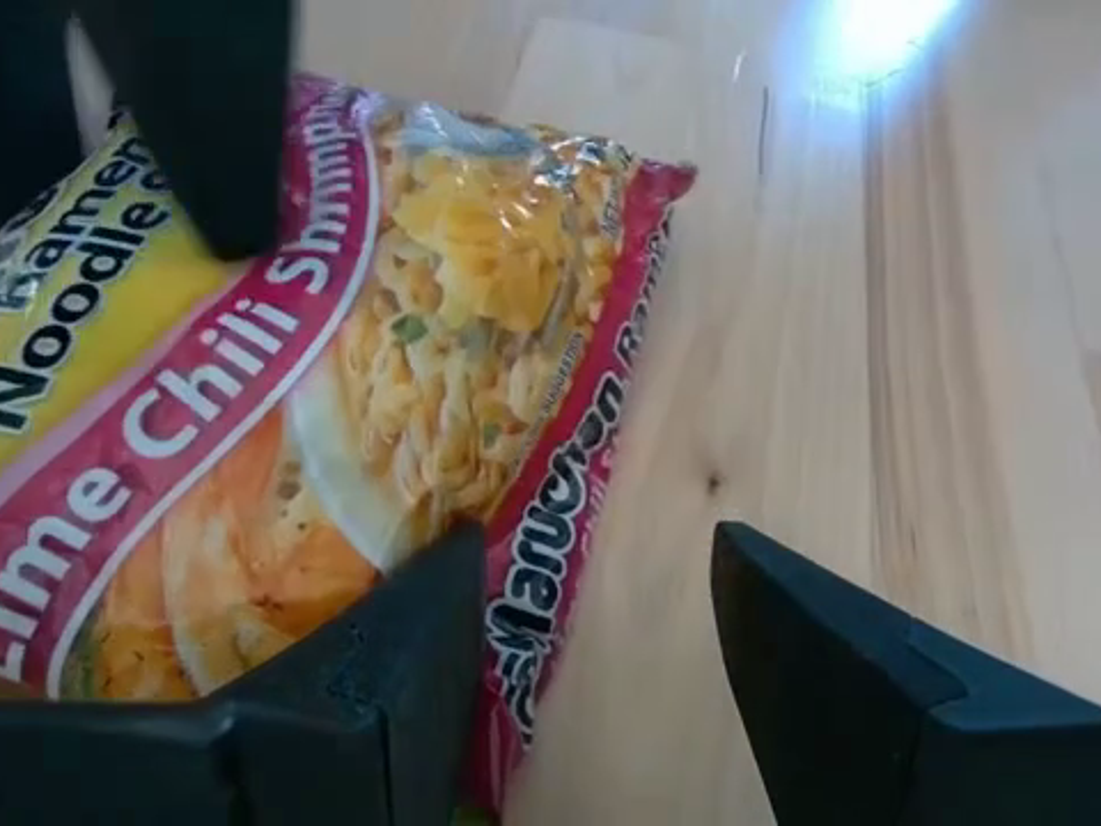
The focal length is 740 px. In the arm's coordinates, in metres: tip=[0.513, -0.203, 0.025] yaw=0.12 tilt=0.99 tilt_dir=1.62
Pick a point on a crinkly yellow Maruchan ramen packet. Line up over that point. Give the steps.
Crinkly yellow Maruchan ramen packet: at (170, 439)
Where the gripper would land: (581, 587)
Gap right in the picture: about -0.059 m
Gap up in the picture: about 0.005 m
Picture right, in the arm's axes = (cos(yaw), sin(yaw)) = (cos(0.12), sin(0.12)) = (0.993, 0.120)
Picture up, in the arm's axes = (-sin(yaw), cos(yaw)) = (-0.120, 0.993)
Move = gap right * picture right + gap up * picture up = -0.059 * (0.993, 0.120) + 0.005 * (-0.120, 0.993) = (-0.059, -0.002) m
New position = tip + move = (0.513, -0.203) + (-0.059, -0.002) = (0.454, -0.205) m
Length of the move = sqrt((-0.059)^2 + (-0.002)^2) = 0.059 m
Lined up already (within 0.02 m)? 0.059 >= 0.02, so no
